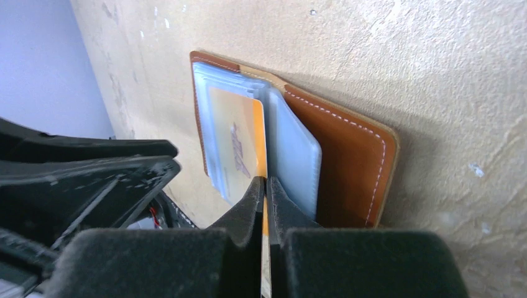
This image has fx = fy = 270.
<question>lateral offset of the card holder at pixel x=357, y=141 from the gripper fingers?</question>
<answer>right by 35 mm</answer>
